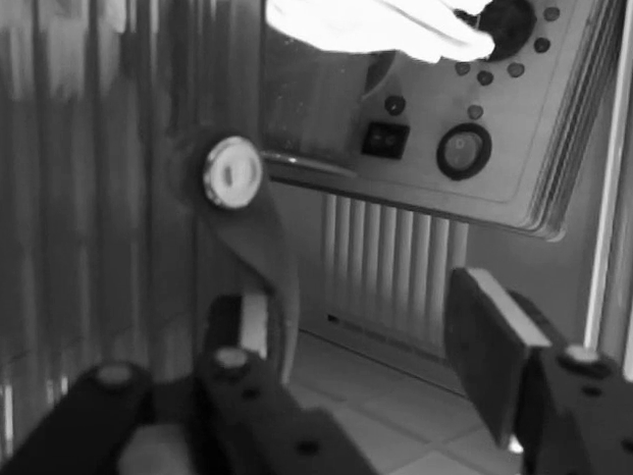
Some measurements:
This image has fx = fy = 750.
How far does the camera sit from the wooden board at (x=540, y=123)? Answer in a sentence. The wooden board at (x=540, y=123) appears at a camera distance of 29.0 cm.
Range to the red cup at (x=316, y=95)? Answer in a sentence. The z-distance from the camera to the red cup at (x=316, y=95) is 29.0 cm.
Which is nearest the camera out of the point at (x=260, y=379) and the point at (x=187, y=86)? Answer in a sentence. In this photo, of the point at (x=260, y=379) and the point at (x=187, y=86), the one closer to the camera is the point at (x=260, y=379).
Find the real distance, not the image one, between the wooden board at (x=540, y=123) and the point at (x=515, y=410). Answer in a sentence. Measured in 3D, the distance from the wooden board at (x=540, y=123) to the point at (x=515, y=410) is 17.3 cm.
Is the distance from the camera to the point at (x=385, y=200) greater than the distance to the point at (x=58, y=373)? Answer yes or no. Yes
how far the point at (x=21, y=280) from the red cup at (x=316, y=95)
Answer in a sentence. The estimated distance from the red cup at (x=316, y=95) to the point at (x=21, y=280) is 17.6 cm.
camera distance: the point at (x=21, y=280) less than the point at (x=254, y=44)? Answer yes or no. Yes
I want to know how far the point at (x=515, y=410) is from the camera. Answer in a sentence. The camera is separated from the point at (x=515, y=410) by 14.0 cm.
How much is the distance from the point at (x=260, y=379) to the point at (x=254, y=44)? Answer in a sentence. A string stretched from the point at (x=260, y=379) to the point at (x=254, y=44) would measure 7.5 cm.
